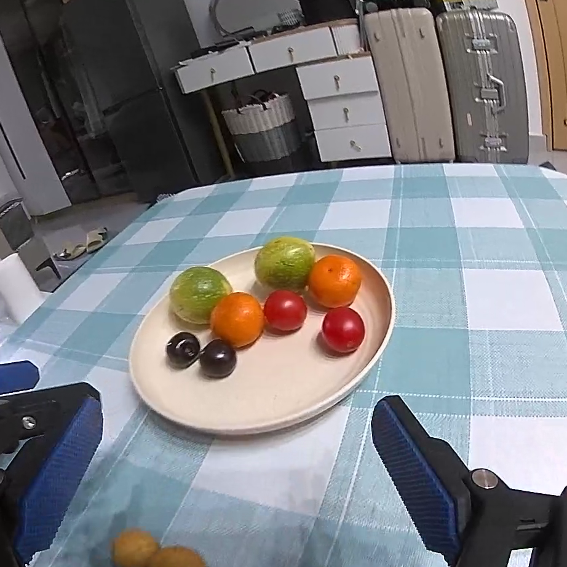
> With fake shallow focus locked on the nearest part of the scene, which of the paper towel roll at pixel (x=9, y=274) or the orange at pixel (x=238, y=316) would look crisper?
The orange
> For the longest reach from an image edge to the paper towel roll, should the arm enter from the left or right edge?
Right
> If the paper towel roll were moved to the other side of the orange at pixel (x=238, y=316), which way would it travel in the picture, right or left?
Right
> If the camera moved only as far as the paper towel roll is away, would it still fall short of the orange at pixel (x=238, y=316)?
No
